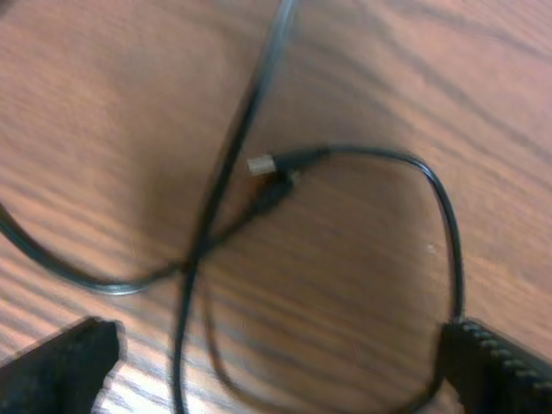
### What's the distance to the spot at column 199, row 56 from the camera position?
7.8 in

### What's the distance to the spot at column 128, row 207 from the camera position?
7.0 in

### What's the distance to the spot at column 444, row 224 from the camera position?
8.0 in

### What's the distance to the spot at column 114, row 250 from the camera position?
6.8 in

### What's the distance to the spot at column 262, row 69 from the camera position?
8.0 in

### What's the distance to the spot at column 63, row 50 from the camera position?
7.3 in

